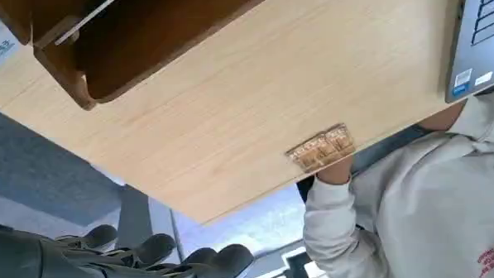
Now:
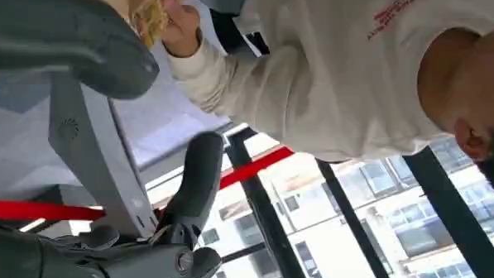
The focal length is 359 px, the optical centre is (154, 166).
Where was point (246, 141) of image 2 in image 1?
[306, 268]
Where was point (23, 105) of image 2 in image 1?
[86, 220]
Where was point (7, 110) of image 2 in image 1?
[71, 222]
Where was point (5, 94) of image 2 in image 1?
[72, 208]
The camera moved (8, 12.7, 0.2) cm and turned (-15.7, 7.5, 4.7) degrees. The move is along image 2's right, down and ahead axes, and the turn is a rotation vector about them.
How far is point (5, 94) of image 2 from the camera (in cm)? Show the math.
Same point in image 1: (72, 208)
Lens distortion: small
With the camera's turn undone = (72, 208) rotated by (15.7, -7.5, -4.7) degrees = (20, 118)
Parallax in y = 118 − 94 = 24 px
Pixels from centre = 118 − 166 = -48 px
Depth = (focal length × move down − pixels from centre × move ahead) / parallax = (359 × 12.7 − (-48) × 0.2) / 24 = (4559.3 − (-9.6)) / 24 = 4568.9 / 24 = 190.4 cm
